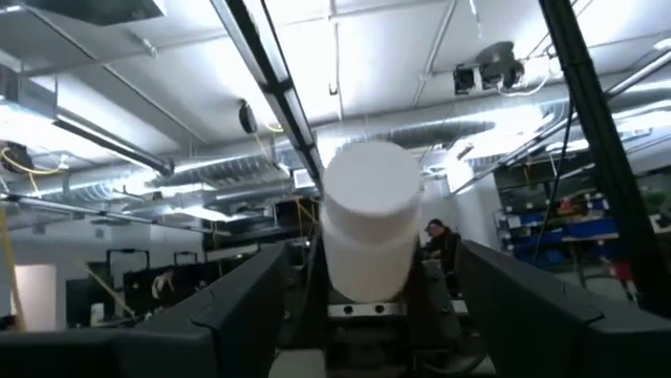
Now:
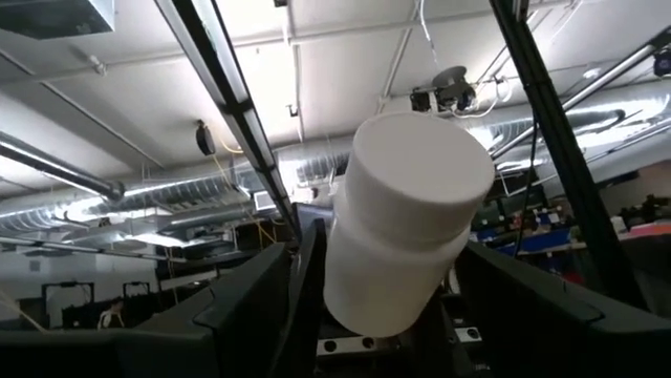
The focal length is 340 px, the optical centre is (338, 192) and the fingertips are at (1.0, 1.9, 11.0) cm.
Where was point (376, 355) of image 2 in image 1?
[388, 318]
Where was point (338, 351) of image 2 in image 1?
[355, 314]
